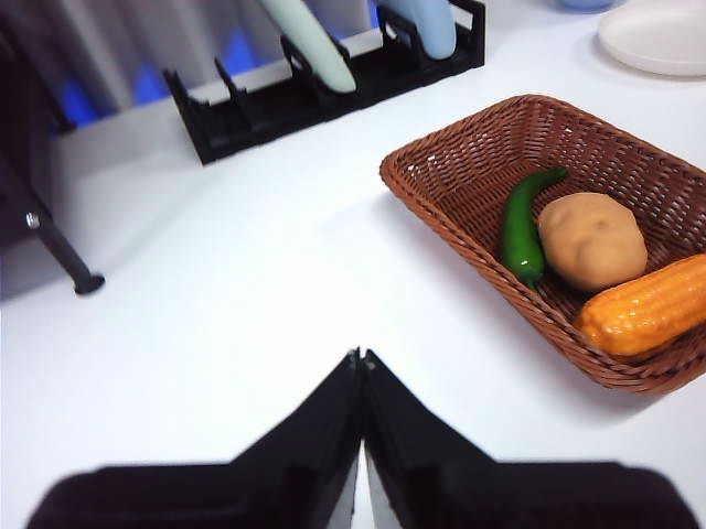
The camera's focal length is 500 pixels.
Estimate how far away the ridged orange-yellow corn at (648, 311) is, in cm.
31.1
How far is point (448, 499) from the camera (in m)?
0.05
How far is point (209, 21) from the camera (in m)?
0.74
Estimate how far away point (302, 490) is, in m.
0.06
